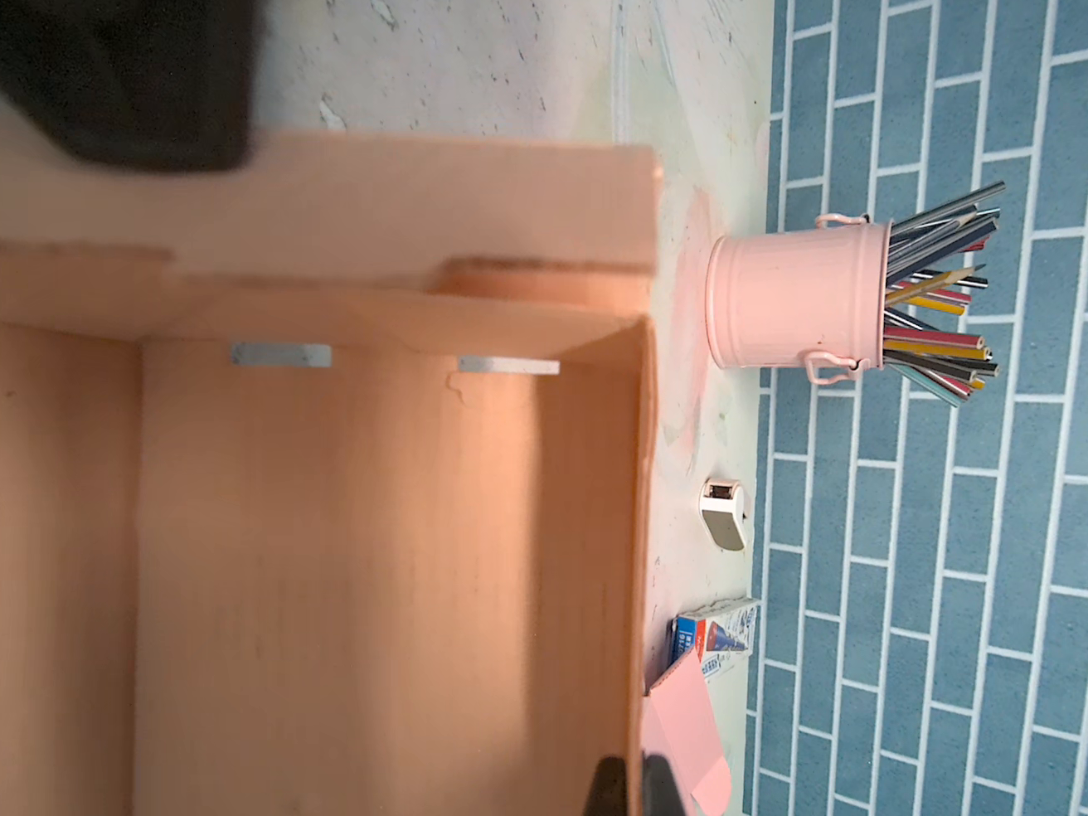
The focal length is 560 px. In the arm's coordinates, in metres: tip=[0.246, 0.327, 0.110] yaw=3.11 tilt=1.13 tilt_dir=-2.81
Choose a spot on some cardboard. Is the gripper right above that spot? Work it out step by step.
Cardboard: at (227, 622)
Where the gripper would land: (255, 656)
Offset right in the image ≈ -0.011 m
Offset up in the image ≈ 0.015 m
Image right, in the arm's axes = (cos(yaw), sin(yaw)) = (cos(3.11), sin(3.11)) = (-1.000, 0.032)
Image up, in the arm's axes = (-sin(yaw), cos(yaw)) = (-0.032, -1.000)
Move = offset right * image right + offset up * image up = -0.011 * (-1.000, 0.032) + 0.015 * (-0.032, -1.000) = (0.011, -0.015) m
New position = tip + move = (0.246, 0.327) + (0.011, -0.015) = (0.257, 0.312) m
Length of the move = sqrt(0.011^2 + (-0.015)^2) = 0.019 m
Lined up (within 0.02 m)? 0.019 < 0.02, so yes
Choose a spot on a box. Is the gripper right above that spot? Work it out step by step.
Box: at (720, 625)
Where the gripper would land: (255, 656)
Offset right in the image ≈ 0.330 m
Offset up in the image ≈ -0.116 m (measured in the arm's xy plane; from this camera angle, the point appears above the landing spot)
Image right, in the arm's axes = (cos(yaw), sin(yaw)) = (cos(3.11), sin(3.11)) = (-1.000, 0.032)
Image up, in the arm's axes = (-sin(yaw), cos(yaw)) = (-0.032, -1.000)
Move = offset right * image right + offset up * image up = 0.330 * (-1.000, 0.032) + (-0.116) * (-0.032, -1.000) = (-0.326, 0.127) m
New position = tip + move = (0.246, 0.327) + (-0.326, 0.127) = (-0.080, 0.454) m
Length of the move = sqrt((-0.326)^2 + 0.127^2) = 0.350 m
Lined up (within 0.02 m)? 0.350 >= 0.02, so no
